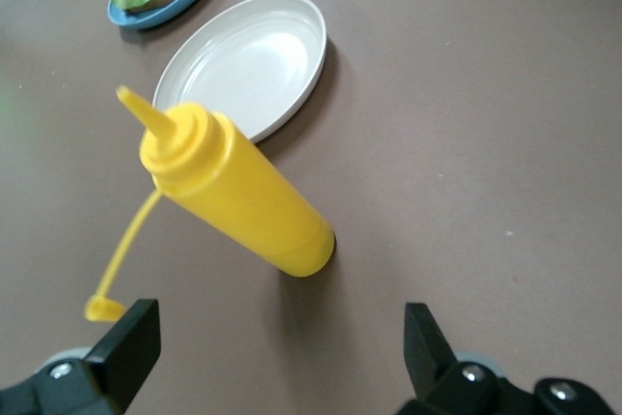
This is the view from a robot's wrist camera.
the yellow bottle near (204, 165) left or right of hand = left
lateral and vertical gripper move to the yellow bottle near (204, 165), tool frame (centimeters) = left 4, up 5
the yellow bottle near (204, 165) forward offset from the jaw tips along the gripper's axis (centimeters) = 3
